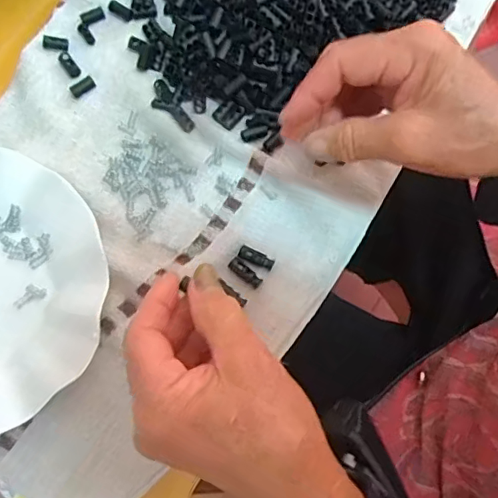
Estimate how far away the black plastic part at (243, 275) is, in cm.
34.8
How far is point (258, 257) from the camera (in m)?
0.349
